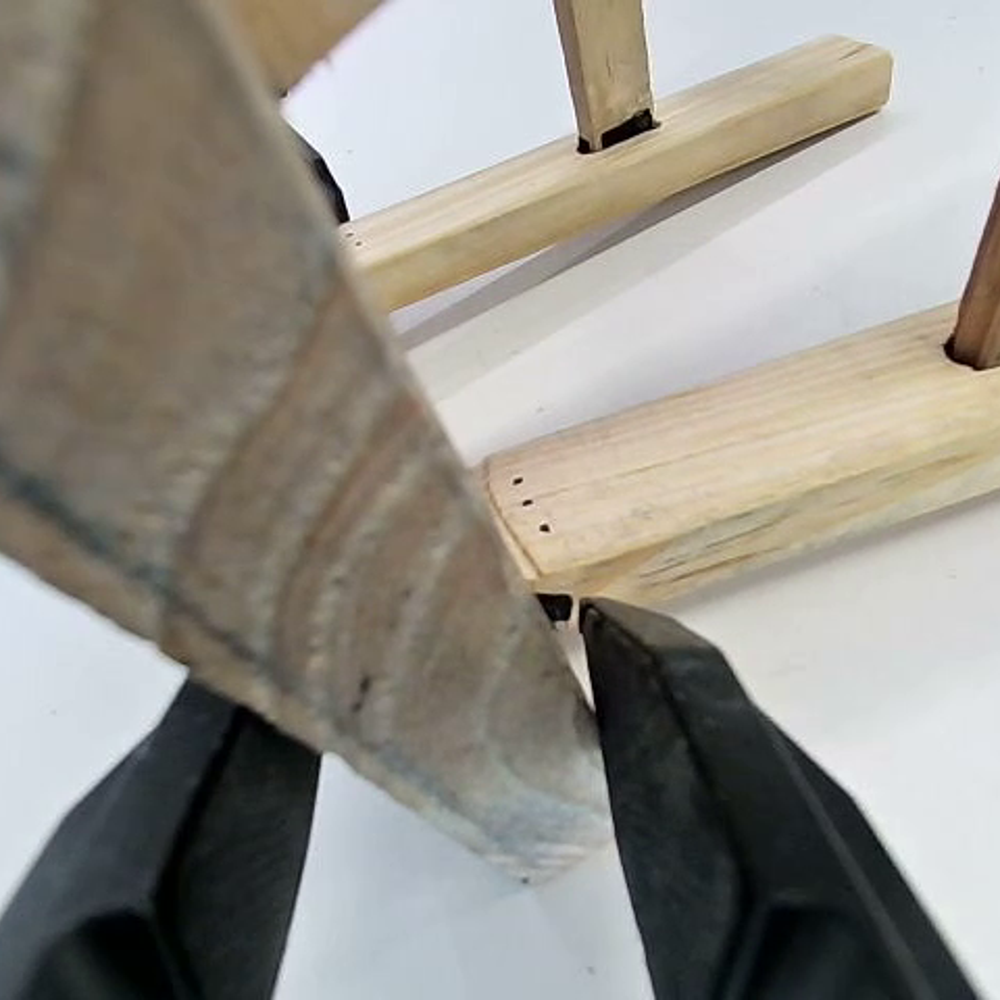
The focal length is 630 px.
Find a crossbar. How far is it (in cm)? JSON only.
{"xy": [598, 63], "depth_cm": 21.2}
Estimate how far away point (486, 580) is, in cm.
6.8
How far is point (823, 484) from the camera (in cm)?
11.3
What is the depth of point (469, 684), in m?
0.073
